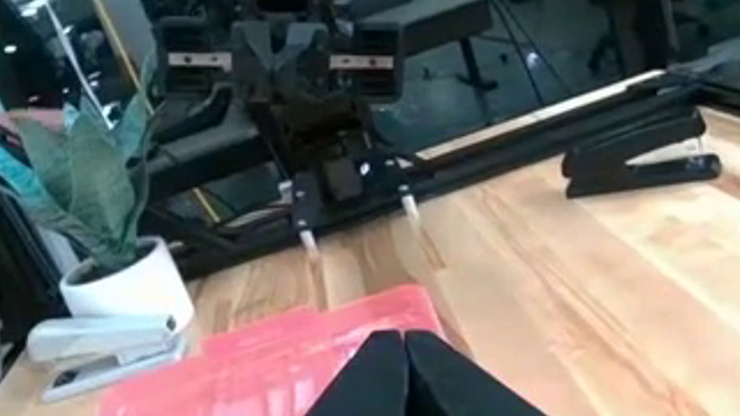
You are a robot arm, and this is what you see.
I'd like the distance from the camera to point column 107, row 232.
A: 36 cm
B: 60 cm
-> B
Which lies at the greater depth: point column 264, row 211 or point column 637, row 398?
A: point column 264, row 211
B: point column 637, row 398
-> A
Less than 200 cm between the lens and point column 248, row 234?
A: No
B: Yes
-> B
How far does point column 616, row 144 lie from the point of view of this shot?
A: 18 cm
B: 33 cm
C: 10 cm
D: 60 cm
-> D
Let me know the depth of point column 72, row 301.
A: 109 cm
B: 60 cm
-> B
